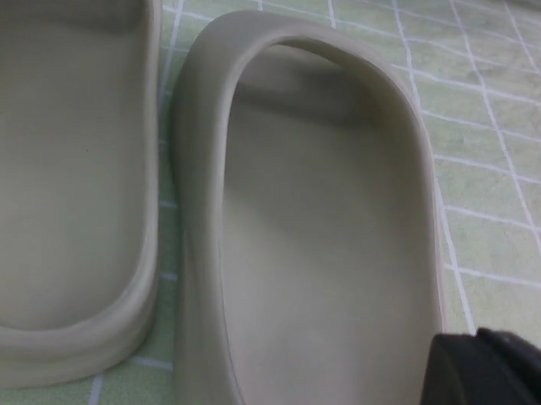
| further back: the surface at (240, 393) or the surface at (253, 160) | surface at (253, 160) |
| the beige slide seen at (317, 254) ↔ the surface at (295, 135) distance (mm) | 61 |
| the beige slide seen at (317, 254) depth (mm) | 262 |
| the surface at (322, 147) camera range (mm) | 296 |
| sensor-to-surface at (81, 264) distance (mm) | 226 |
